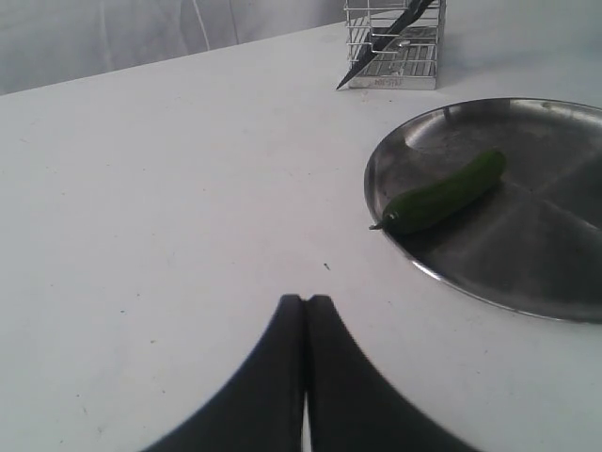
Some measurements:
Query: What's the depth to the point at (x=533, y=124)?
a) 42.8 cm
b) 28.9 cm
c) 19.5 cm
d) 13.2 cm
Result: a) 42.8 cm
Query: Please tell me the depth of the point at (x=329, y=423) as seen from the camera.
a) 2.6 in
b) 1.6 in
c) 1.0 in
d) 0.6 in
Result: a) 2.6 in
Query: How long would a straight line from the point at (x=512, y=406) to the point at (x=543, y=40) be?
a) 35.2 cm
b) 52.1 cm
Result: b) 52.1 cm
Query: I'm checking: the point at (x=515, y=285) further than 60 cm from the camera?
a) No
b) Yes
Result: a) No
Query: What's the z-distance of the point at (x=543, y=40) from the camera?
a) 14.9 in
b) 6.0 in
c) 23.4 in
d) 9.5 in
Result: c) 23.4 in
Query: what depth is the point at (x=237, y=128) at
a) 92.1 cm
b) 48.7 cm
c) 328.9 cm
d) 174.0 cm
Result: b) 48.7 cm
